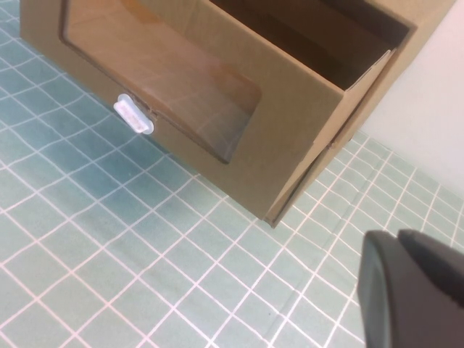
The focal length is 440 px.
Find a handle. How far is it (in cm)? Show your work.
Position in the image: (133, 117)
Edge pixels: (117, 98), (149, 133)
Apparent size = √((149 - 117)² + (133 - 98)²) = 47 px
Physical size ≈ 3.8 cm
Depth = focal length · physical size / apparent size = 440 · 3.8 / 47 = 35.6 cm
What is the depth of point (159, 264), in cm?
45.7
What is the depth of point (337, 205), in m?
0.622
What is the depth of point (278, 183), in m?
0.318
